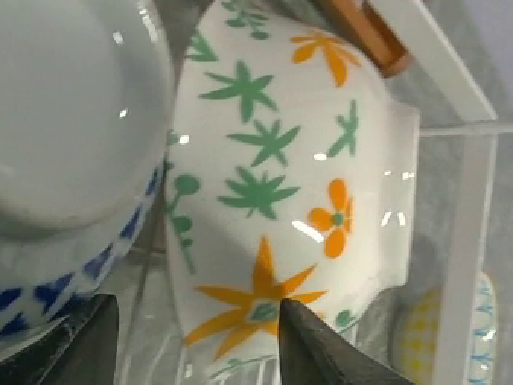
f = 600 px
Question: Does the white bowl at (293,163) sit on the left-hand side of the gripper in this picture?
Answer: no

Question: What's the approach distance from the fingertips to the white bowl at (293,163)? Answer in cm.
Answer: 2.4

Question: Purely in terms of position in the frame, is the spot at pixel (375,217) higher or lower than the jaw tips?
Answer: higher

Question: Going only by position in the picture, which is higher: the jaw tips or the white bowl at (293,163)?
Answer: the white bowl at (293,163)

